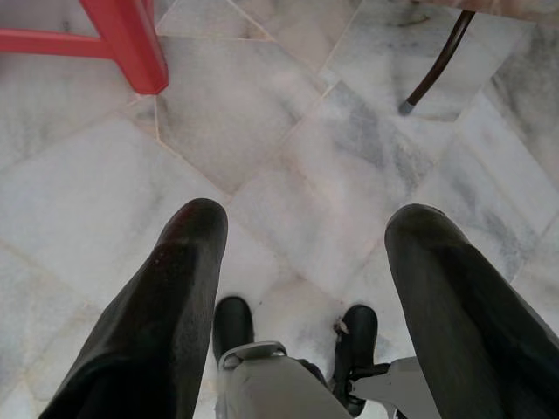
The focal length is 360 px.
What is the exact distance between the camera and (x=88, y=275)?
2.026 feet

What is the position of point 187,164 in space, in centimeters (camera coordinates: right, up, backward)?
(-17.5, 9.0, -66.8)

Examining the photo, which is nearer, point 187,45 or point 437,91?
point 187,45

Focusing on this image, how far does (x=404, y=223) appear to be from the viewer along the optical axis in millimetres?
97

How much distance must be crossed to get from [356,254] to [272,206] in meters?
0.188

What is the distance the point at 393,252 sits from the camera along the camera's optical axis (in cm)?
10.1

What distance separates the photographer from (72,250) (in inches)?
24.38

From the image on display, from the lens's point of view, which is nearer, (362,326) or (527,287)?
(362,326)

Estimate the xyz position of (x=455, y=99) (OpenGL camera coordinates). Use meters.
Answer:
(0.388, 0.253, -0.788)

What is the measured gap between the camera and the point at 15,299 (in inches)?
23.37

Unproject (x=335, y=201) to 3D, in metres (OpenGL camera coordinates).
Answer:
(0.108, 0.023, -0.705)

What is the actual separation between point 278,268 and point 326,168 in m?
0.217

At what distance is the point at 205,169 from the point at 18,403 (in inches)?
19.07

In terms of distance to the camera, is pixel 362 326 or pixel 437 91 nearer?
pixel 362 326

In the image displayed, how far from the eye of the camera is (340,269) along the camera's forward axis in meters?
0.688

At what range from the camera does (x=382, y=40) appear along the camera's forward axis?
0.774 m

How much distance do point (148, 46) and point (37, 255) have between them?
397mm

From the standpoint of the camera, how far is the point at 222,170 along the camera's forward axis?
26.64 inches

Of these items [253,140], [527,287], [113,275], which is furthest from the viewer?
[527,287]

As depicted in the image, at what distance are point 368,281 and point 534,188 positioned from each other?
453 millimetres

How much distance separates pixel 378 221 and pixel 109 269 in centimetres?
50.9

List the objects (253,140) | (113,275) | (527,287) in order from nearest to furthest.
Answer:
(113,275), (253,140), (527,287)

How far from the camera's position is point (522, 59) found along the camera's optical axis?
84.4 centimetres
